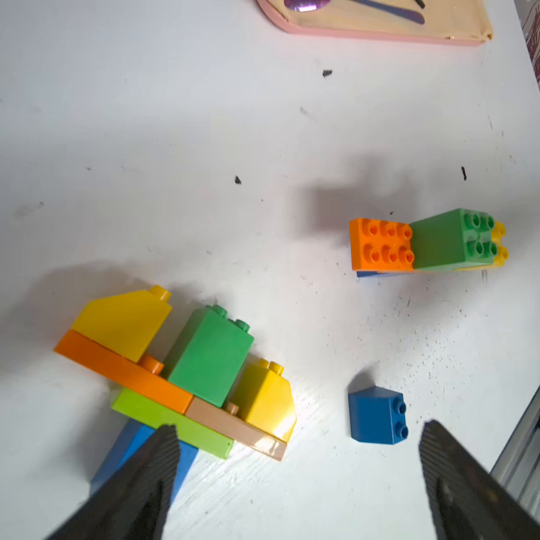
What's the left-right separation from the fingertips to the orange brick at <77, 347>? Left: 3.7 in.
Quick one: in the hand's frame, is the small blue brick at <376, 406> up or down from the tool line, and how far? Down: 4.0 in.
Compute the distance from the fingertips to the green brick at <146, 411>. 3.4 in.
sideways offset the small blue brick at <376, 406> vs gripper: Right: 2.4 in.
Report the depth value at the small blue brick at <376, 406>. 8.9 in.
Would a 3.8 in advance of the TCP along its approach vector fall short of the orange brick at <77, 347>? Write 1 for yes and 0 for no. 0
